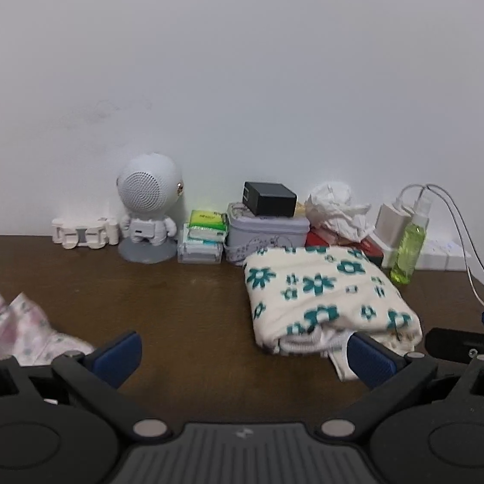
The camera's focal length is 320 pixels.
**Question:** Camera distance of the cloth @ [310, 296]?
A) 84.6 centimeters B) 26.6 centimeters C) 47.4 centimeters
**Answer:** B

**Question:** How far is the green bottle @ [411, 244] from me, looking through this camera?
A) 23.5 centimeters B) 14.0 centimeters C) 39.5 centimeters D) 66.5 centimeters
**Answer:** C

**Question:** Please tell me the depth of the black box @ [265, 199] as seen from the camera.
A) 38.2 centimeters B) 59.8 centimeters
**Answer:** A

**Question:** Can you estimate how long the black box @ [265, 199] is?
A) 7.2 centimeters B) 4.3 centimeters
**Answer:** A

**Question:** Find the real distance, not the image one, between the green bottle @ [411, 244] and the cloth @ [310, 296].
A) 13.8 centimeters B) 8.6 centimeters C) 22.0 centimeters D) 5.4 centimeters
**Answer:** C

